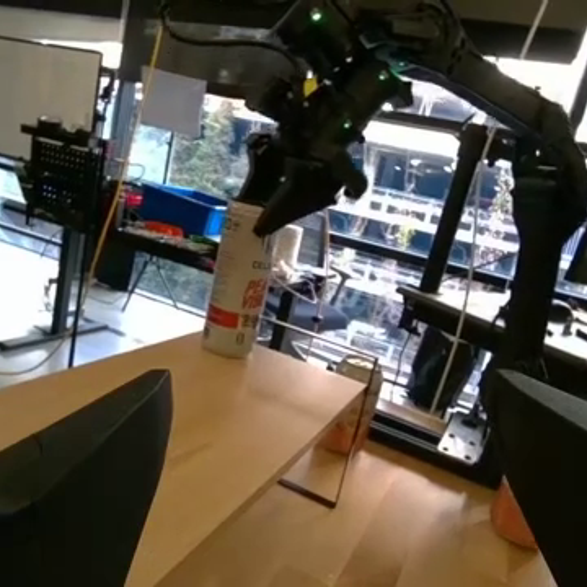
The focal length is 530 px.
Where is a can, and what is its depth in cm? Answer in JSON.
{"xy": [237, 282], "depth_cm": 51.2}
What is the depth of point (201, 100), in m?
3.35
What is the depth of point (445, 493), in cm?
65.7
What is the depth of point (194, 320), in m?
3.87
